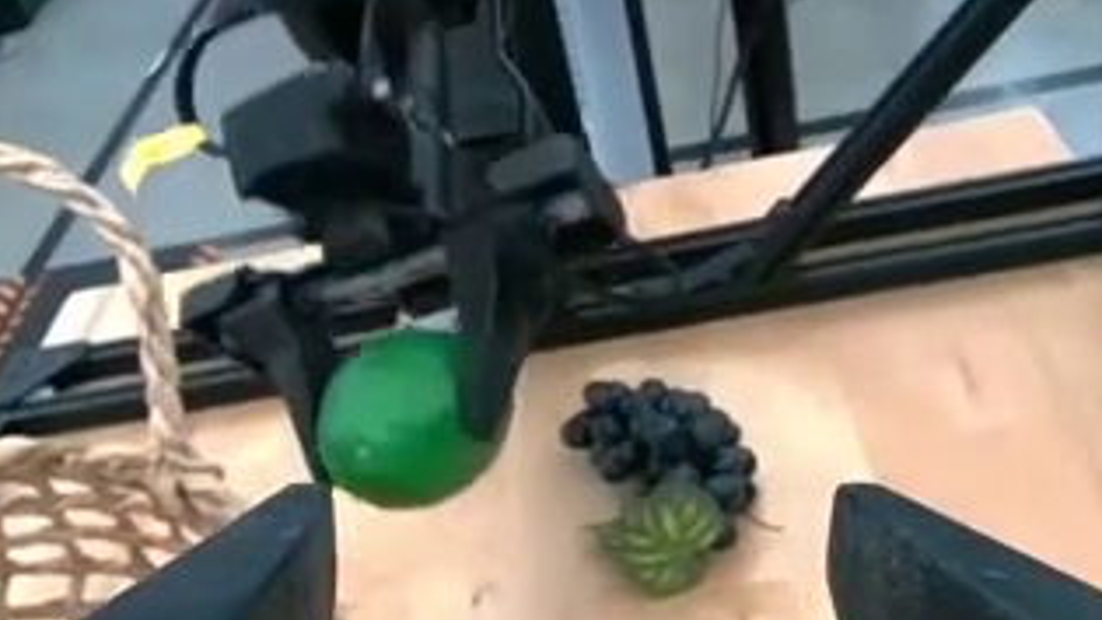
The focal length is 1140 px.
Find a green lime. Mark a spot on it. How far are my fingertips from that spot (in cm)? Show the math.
Where the fingertips would meet: at (586, 552), depth ≈ 11.0 cm
Green lime: at (397, 453), depth ≈ 39.4 cm
Forward = object depth - fingertip depth = 39.4 - 11.0 = 28.4 cm
Right of the fingertips ≈ -3.9 cm
Down from the fingertips ≈ 1.5 cm
Distance = √(forward² + right² + down²) = √(28.4² + (-3.9)² + 1.5²) = 28.7 cm
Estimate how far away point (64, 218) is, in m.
3.110
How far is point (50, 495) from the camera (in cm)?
41.9
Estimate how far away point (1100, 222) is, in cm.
64.2
